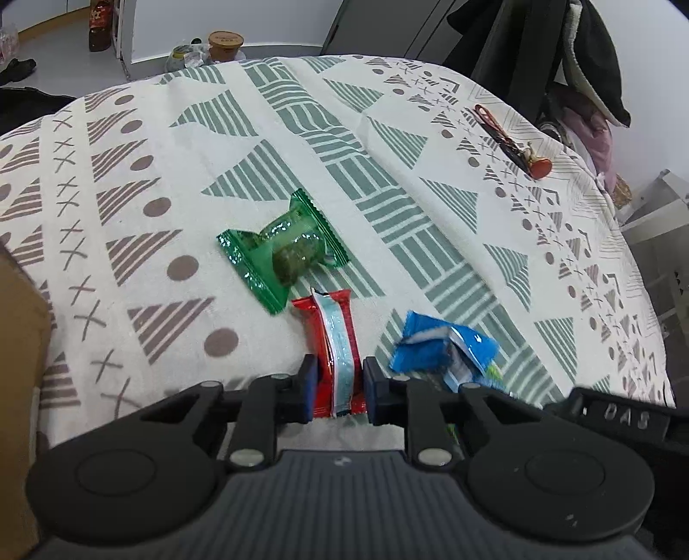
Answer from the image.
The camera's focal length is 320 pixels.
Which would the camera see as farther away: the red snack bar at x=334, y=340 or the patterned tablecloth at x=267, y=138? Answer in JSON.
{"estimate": "patterned tablecloth"}
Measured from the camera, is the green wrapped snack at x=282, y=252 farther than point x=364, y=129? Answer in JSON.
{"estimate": false}
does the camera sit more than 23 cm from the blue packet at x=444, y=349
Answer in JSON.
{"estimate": false}
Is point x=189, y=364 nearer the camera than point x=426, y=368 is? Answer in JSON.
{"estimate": true}
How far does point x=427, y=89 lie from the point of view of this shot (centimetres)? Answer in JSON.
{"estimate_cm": 38}
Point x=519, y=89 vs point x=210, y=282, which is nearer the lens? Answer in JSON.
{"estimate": "point x=210, y=282"}
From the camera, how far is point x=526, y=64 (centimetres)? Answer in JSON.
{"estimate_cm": 43}
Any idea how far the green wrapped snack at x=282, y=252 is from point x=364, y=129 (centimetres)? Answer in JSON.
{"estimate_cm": 18}
